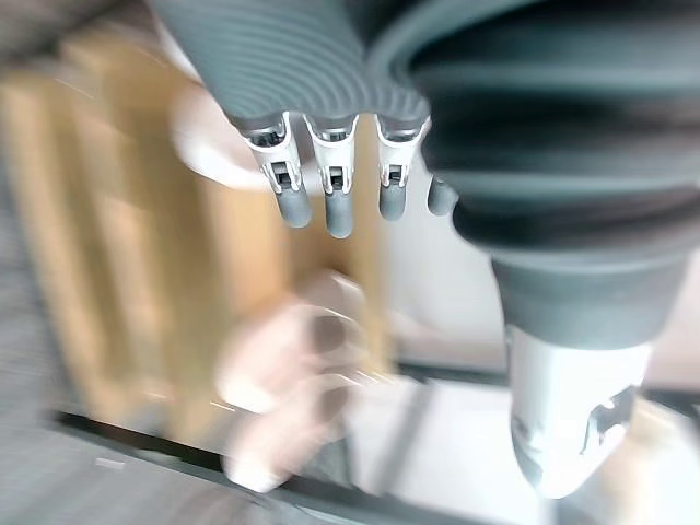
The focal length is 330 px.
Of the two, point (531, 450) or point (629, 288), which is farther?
point (531, 450)

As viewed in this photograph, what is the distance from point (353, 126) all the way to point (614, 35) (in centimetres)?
9.9

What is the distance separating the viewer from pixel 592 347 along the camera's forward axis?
6.1 centimetres

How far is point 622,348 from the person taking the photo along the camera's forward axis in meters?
0.060

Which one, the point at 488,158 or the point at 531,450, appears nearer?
the point at 488,158

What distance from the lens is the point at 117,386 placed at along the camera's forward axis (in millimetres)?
548

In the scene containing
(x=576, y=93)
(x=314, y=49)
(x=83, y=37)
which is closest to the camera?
(x=576, y=93)

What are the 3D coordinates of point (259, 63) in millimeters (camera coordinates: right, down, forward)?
(-21, -44, 70)

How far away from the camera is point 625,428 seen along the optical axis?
0.073m

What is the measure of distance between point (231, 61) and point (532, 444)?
11.3cm

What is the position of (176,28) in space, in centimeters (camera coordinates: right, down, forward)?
(-3.5, -4.7, 6.4)

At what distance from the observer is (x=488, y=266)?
482 millimetres

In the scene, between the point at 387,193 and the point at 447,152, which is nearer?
the point at 447,152

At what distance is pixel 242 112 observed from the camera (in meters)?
0.091

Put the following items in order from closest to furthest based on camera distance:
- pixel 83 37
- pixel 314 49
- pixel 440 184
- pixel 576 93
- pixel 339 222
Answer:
pixel 576 93
pixel 314 49
pixel 440 184
pixel 339 222
pixel 83 37

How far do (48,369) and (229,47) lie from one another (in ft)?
2.361

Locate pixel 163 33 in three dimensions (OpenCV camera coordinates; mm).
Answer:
(-201, -245, 337)

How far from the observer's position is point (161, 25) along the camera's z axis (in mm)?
332

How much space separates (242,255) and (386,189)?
0.757 feet

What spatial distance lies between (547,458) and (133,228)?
1.531 ft

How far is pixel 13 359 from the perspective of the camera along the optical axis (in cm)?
50.7

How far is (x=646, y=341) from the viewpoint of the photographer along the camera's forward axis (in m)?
0.061

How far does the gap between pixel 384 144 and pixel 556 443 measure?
0.106 meters
